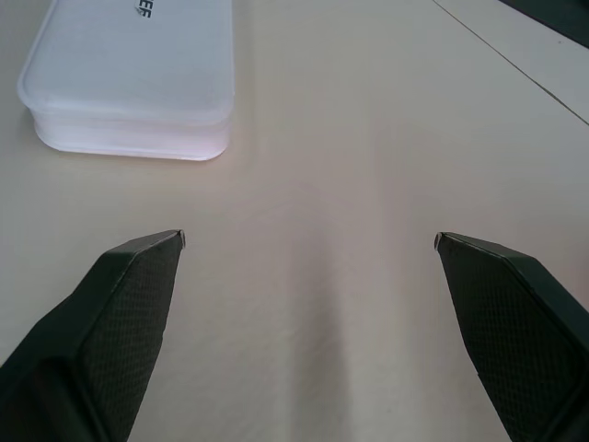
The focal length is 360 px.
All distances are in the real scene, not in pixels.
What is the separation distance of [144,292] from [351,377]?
0.09 meters

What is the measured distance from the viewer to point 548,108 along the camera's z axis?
27.9 cm

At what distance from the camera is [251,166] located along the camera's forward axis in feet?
0.56

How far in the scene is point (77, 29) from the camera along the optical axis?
0.14 meters

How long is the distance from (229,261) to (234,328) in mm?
26

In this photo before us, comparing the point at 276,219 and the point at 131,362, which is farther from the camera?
the point at 276,219

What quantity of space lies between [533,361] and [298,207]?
11.4 centimetres

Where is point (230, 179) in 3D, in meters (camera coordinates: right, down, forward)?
(-0.027, -0.019, 0.165)

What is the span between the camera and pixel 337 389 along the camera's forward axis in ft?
0.42

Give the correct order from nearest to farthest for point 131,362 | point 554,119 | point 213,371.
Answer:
point 131,362 → point 213,371 → point 554,119

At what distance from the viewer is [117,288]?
6.3cm

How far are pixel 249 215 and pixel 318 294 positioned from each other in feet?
0.14

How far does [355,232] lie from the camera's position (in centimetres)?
16.5

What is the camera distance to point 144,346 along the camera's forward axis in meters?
0.07

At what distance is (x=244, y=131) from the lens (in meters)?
0.18

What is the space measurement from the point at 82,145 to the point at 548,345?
159 millimetres

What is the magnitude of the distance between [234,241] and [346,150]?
0.08 meters

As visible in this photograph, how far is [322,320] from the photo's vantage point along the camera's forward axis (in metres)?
0.14

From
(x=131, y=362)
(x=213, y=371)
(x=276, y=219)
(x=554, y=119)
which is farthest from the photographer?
(x=554, y=119)

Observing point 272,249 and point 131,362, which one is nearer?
point 131,362

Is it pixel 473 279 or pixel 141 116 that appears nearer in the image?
pixel 473 279

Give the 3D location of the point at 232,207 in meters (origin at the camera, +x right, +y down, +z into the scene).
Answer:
(-0.025, -0.006, 0.157)

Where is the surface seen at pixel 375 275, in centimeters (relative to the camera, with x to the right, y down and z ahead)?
(3.7, 2.4, 15.5)
